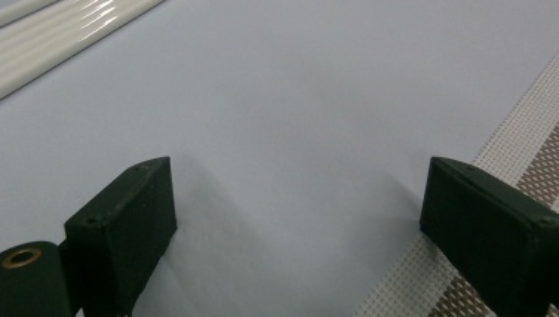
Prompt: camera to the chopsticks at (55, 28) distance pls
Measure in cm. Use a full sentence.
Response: From where the picture was taken, the chopsticks at (55, 28) are about 13.5 cm away.

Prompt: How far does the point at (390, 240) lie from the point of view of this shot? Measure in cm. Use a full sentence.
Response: The range from the camera to the point at (390, 240) is 9.9 cm.

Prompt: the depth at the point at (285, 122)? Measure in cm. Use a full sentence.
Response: From the look of it, the point at (285, 122) is 11.8 cm from the camera.

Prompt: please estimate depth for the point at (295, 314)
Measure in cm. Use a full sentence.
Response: From the viewpoint of this photo, the point at (295, 314) is 8.9 cm away.

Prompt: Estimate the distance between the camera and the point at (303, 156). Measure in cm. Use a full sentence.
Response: The point at (303, 156) lies at roughly 11.2 cm from the camera.

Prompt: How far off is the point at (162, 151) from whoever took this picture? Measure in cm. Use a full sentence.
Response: The z-distance from the camera to the point at (162, 151) is 11.0 cm.

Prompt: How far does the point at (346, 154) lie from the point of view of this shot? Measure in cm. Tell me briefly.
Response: The depth of the point at (346, 154) is 11.3 cm.

